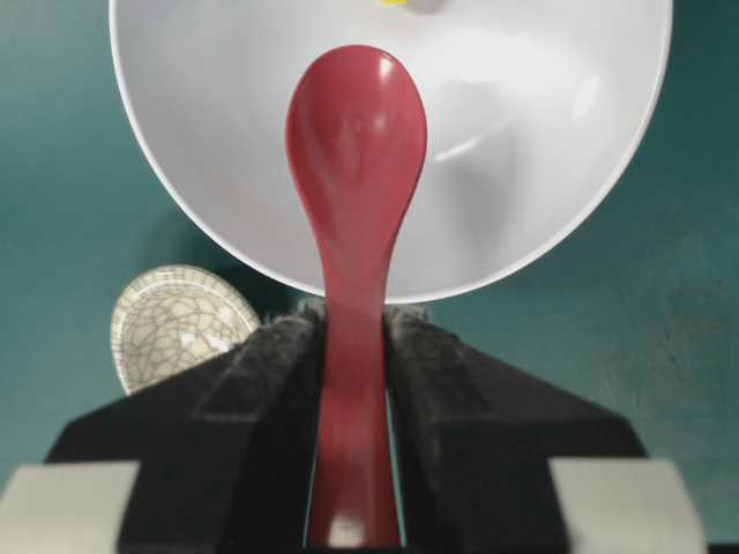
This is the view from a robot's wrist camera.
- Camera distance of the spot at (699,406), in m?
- about 0.288 m
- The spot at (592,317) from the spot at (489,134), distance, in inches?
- about 3.3 in
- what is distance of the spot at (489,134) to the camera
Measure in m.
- about 0.247 m
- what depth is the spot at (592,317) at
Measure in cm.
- about 28.3 cm
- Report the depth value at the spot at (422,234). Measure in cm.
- about 23.8 cm
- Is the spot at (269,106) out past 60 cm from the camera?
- no
